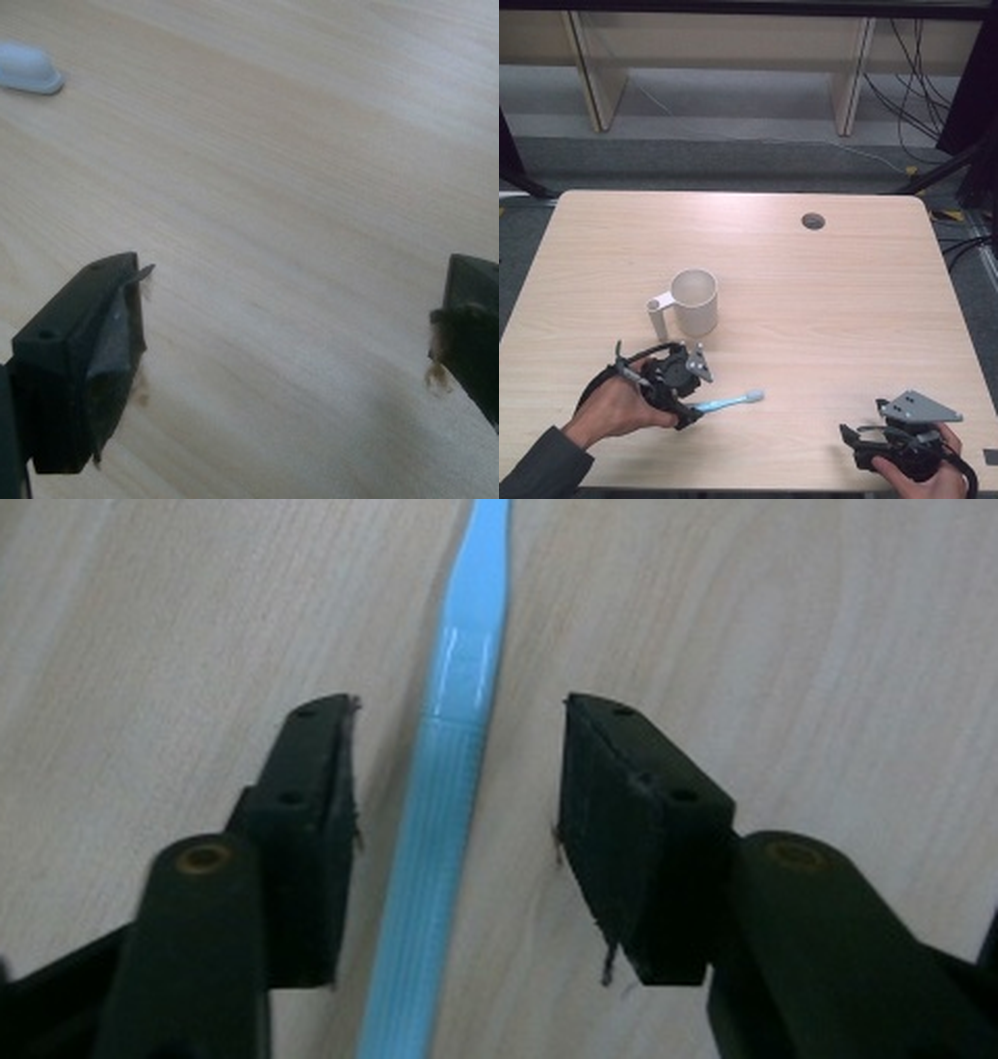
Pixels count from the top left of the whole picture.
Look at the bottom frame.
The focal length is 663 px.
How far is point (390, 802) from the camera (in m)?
0.129
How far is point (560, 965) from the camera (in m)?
0.128
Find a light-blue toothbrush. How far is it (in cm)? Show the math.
Location: (460, 713)
Edge pixels: (422, 693), (491, 706)
Span in pixels = sqrt((491 - 422)**2 + (706 - 693)**2) = 70 px
Real span ~ 1.3 cm
Depth = focal length * real span / span in pixels = 663 * 1.3 / 70 = 12.3 cm
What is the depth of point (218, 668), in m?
0.131
